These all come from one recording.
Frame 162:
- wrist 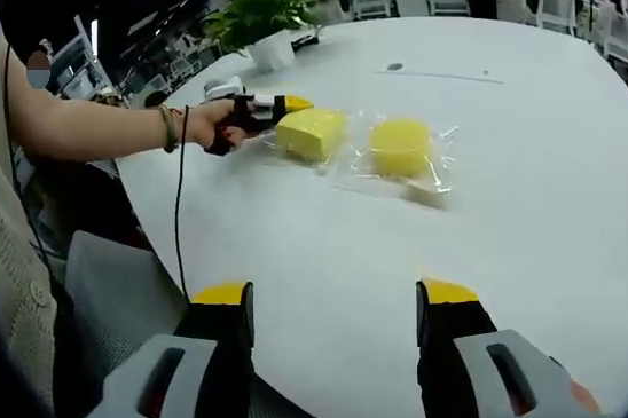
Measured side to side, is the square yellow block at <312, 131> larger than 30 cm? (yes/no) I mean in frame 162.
no

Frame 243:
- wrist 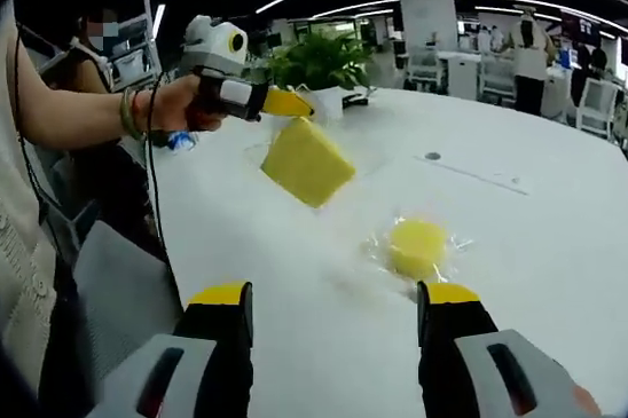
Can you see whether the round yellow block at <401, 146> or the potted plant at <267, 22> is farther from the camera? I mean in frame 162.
potted plant

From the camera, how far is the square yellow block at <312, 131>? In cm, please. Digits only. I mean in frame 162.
34.3

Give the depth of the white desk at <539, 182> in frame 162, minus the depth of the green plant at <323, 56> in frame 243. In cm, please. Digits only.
-50.9

